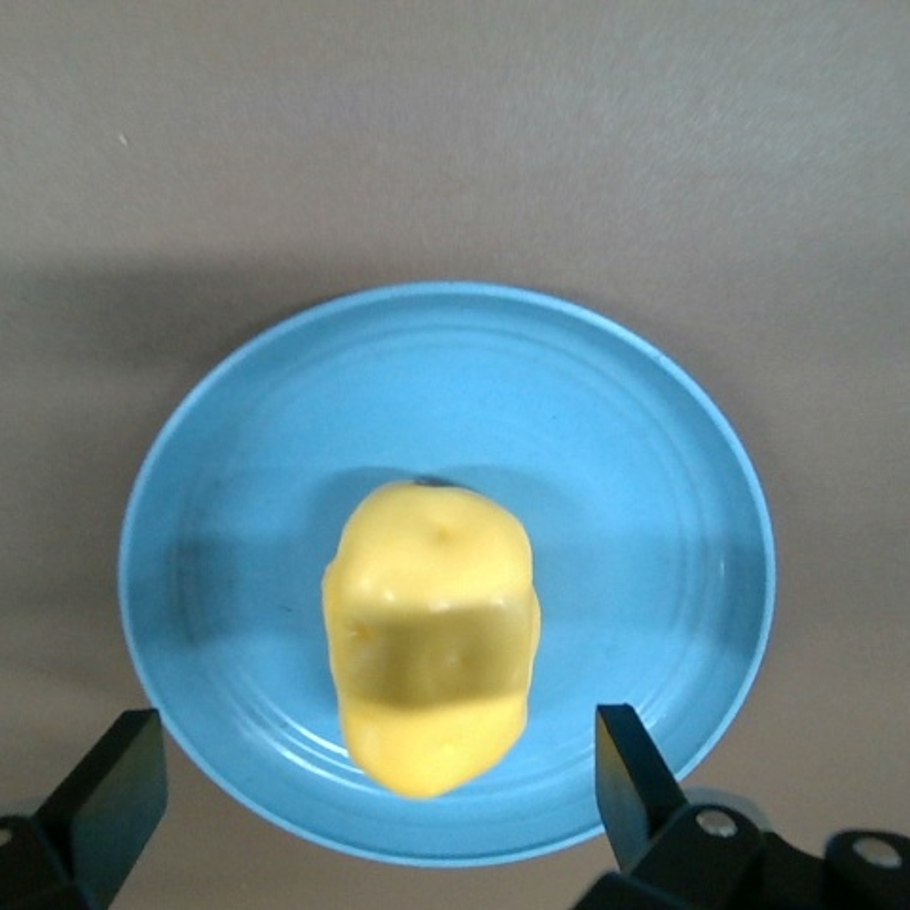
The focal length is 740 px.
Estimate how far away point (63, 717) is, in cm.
26.8
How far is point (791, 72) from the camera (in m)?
0.198
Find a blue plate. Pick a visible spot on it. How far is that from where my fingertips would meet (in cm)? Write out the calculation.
Where the fingertips would meet: pixel (381, 725), depth ≈ 16.4 cm
Blue plate: pixel (507, 393), depth ≈ 22.0 cm
Ahead = object depth - fingertip depth = 22.0 - 16.4 = 5.6 cm
Right of the fingertips ≈ 3.4 cm
Down from the fingertips ≈ -7.9 cm
Straight-line distance = sqrt(ahead^2 + right^2 + down^2) = sqrt(5.6^2 + 3.4^2 + (-7.9)^2) = 10.3 cm
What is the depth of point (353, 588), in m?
0.197
